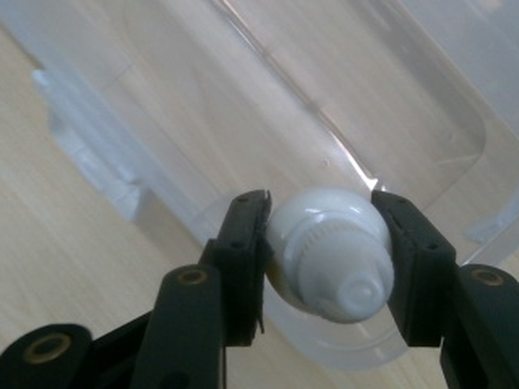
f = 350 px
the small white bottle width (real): 2.5 cm
